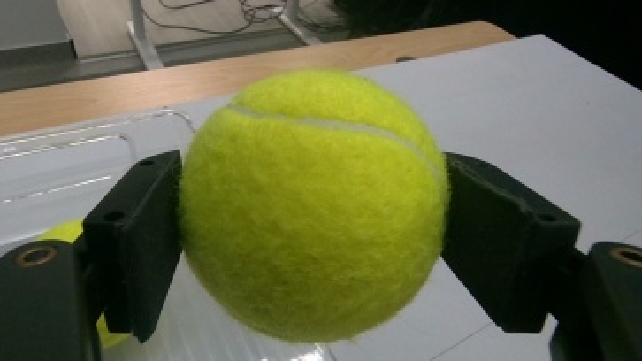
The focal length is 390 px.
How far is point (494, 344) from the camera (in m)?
0.24
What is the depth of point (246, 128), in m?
0.09
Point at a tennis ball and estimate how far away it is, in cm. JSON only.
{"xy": [313, 193], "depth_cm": 8.1}
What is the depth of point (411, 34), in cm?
59.4
